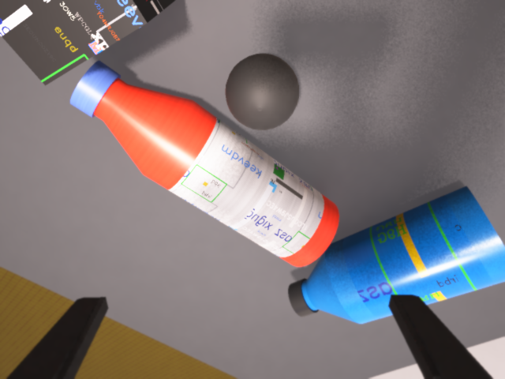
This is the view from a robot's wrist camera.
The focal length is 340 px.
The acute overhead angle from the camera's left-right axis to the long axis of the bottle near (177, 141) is 38°.
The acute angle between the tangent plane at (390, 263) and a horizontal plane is 55°.
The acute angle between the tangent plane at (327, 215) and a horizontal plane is 70°.
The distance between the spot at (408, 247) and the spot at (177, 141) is 17 centimetres.
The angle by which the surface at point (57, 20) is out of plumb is 90°.
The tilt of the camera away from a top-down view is 39°.
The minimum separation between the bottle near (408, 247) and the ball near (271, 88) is 11 centimetres.
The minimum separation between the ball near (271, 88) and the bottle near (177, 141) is 1 centimetre.
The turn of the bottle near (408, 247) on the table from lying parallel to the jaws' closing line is 39°.
